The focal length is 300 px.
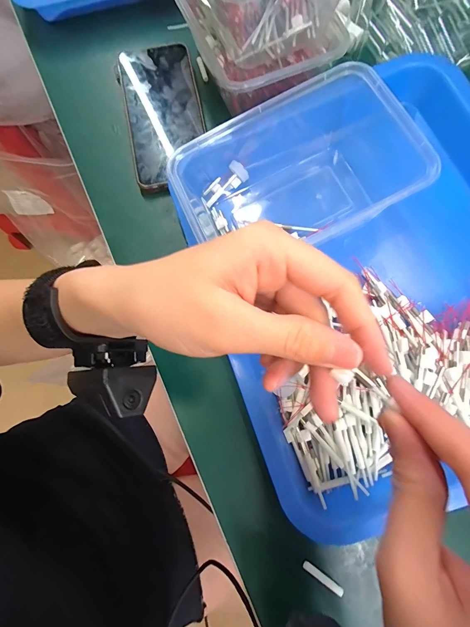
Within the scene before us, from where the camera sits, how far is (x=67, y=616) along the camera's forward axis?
33.4 cm

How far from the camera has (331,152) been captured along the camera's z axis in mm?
277

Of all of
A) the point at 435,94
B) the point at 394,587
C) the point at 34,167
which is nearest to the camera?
the point at 394,587

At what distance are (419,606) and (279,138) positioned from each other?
31.2 centimetres

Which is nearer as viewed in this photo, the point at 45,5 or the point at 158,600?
the point at 45,5

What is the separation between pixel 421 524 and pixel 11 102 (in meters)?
0.842

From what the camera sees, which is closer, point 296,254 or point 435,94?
point 296,254

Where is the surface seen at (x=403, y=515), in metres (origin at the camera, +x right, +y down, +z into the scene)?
(0.064, 0.076, 0.114)

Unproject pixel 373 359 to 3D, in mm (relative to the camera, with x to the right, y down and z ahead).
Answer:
(59, 20, 128)

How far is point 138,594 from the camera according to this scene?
364 millimetres

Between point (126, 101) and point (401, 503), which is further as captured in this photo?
point (126, 101)

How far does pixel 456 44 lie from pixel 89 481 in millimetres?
649

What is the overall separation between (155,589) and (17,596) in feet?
0.483

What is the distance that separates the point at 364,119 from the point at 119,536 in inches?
21.23

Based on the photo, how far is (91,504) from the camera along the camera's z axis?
378 millimetres

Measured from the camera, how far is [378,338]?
12.6 centimetres

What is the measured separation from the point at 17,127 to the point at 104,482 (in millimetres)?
730

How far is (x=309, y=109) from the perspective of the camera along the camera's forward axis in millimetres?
269

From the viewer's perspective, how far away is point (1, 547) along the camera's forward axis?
32.3 centimetres

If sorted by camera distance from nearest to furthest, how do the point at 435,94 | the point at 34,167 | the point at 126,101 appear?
the point at 435,94 < the point at 126,101 < the point at 34,167

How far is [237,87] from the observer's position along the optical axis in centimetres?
25.0

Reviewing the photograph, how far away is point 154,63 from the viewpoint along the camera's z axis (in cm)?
31.3

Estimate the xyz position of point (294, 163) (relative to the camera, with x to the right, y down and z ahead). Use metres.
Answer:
(0.056, -0.140, 0.282)
